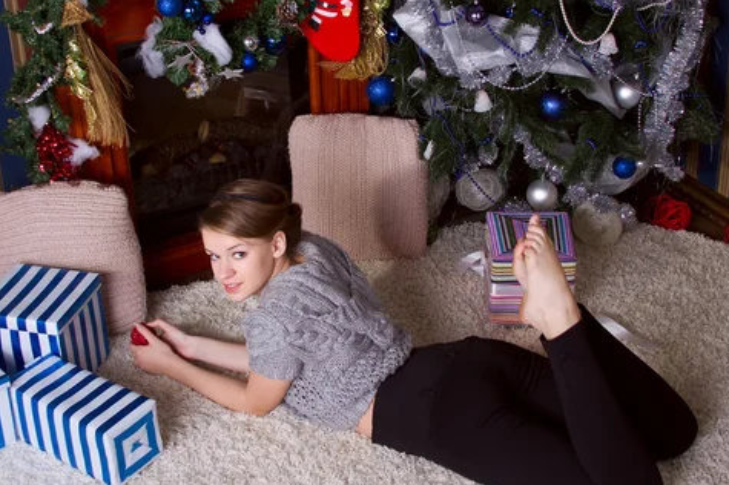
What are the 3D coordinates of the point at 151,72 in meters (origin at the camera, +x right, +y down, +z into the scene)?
(-0.56, -0.45, 2.81)

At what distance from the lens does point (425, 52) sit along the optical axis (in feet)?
10.0

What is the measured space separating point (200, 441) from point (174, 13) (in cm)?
106

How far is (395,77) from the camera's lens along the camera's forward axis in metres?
3.12

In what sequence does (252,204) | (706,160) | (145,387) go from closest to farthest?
1. (252,204)
2. (145,387)
3. (706,160)

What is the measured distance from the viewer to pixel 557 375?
2.08 metres

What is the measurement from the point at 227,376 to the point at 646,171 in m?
1.43

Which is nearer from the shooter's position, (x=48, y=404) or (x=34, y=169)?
(x=48, y=404)

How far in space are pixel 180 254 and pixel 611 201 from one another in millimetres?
1332

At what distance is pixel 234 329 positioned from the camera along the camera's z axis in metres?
2.93

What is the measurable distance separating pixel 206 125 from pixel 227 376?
2.71ft

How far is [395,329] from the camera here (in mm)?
2422

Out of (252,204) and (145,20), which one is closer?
(252,204)

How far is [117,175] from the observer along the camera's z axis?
2960 mm

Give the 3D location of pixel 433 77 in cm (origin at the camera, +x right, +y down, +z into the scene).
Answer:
(20, -48, 308)

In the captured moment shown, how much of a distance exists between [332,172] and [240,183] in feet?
2.87

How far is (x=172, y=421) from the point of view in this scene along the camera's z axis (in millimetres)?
2559

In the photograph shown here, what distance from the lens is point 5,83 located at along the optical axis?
3034 mm

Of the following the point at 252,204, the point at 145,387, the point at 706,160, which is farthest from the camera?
the point at 706,160

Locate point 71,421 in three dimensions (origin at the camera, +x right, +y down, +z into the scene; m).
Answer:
(-0.63, 0.39, 2.33)

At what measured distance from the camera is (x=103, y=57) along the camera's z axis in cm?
273

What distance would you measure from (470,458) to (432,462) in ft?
0.58

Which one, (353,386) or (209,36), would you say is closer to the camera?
(353,386)
